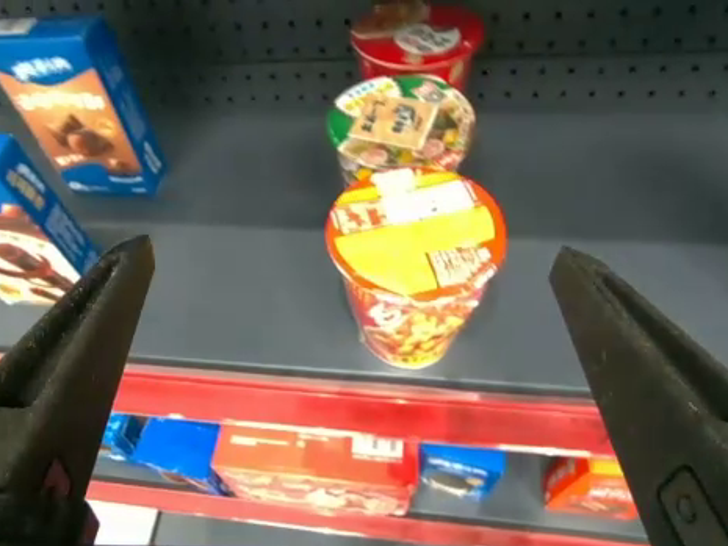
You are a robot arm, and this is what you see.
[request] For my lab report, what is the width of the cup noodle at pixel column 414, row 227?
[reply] Approx. 8.9 cm
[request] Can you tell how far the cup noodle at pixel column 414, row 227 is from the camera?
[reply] Approx. 27.3 cm
